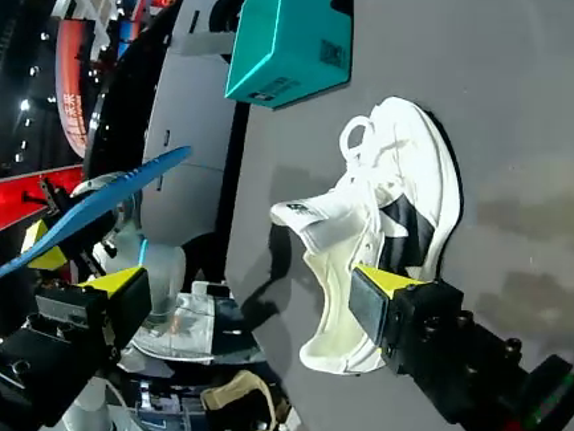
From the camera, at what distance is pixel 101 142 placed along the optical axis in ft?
6.940

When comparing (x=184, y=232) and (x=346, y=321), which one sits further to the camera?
(x=184, y=232)

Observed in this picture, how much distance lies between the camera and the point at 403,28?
29.6 centimetres

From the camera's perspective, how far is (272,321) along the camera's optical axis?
2.052 feet

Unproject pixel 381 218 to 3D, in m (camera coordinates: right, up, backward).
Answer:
(0.081, -0.004, -0.233)

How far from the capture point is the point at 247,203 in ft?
2.929

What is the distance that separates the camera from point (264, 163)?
0.783 metres

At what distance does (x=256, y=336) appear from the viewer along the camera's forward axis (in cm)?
69.9

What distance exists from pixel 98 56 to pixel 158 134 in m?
4.698

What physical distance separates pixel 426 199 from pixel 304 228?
120 millimetres

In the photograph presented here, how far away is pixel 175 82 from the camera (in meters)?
2.231

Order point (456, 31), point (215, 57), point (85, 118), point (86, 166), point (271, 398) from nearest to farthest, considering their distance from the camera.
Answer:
point (456, 31)
point (271, 398)
point (86, 166)
point (215, 57)
point (85, 118)

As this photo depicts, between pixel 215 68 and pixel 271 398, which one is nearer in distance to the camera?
pixel 271 398

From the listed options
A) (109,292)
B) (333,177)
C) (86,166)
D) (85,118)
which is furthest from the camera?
(85,118)

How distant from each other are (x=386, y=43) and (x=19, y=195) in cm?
684.6

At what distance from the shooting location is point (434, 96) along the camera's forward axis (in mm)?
267

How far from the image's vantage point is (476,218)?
0.731ft

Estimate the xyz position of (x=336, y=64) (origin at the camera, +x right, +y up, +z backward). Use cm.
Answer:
(8.6, 23.7, -40.0)

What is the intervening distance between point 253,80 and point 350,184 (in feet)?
1.163

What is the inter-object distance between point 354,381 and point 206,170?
244.0 centimetres

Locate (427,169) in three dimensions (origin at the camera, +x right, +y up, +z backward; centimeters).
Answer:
(13.0, 3.7, -23.3)

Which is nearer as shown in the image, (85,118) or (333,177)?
(333,177)

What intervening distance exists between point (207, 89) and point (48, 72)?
17.037ft
